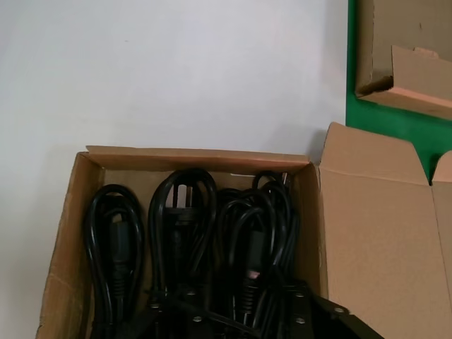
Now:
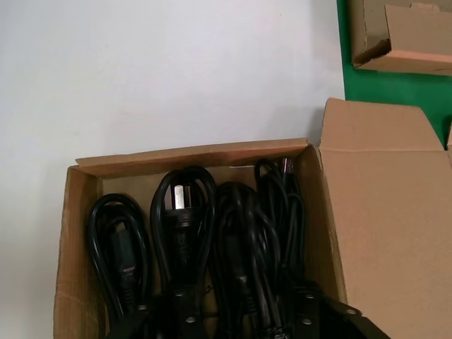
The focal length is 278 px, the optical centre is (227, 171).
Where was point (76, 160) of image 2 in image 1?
[87, 147]
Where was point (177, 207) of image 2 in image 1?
[178, 206]
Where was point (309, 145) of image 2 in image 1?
[310, 163]
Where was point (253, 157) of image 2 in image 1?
[256, 167]
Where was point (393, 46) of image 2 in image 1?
[395, 83]
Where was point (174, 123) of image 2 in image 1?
[182, 125]
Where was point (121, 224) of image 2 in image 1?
[118, 215]
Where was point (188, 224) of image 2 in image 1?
[187, 223]
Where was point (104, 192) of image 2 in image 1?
[105, 182]
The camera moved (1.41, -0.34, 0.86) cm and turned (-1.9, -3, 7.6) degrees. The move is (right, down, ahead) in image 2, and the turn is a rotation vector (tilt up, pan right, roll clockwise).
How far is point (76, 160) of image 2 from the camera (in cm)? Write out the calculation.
Same point in image 1: (87, 147)
Lens distortion: small
Corrected for the turn = (87, 147) rotated by (1.9, 3, -7.6) degrees = (102, 156)
Parallax in x = 102 − 76 = 26 px
Pixels from centre = 102 − 227 = -125 px
Depth = (focal length × move right − pixels from centre × move ahead) / parallax = (278 × 1.41 − (-125) × 0.86) / 26 = (391.98 − (-107.5)) / 26 = 499.48 / 26 = 19.2 cm
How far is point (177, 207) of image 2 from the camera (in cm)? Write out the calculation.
Same point in image 1: (178, 206)
Lens distortion: small
Corrected for the turn = (178, 206) rotated by (1.9, 3, -7.6) degrees = (197, 202)
Parallax in x = 197 − 177 = 20 px
Pixels from centre = 197 − 227 = -30 px
Depth = (focal length × move right − pixels from centre × move ahead) / parallax = (278 × 1.41 − (-30) × 0.86) / 20 = (391.98 − (-25.8)) / 20 = 417.78 / 20 = 20.9 cm
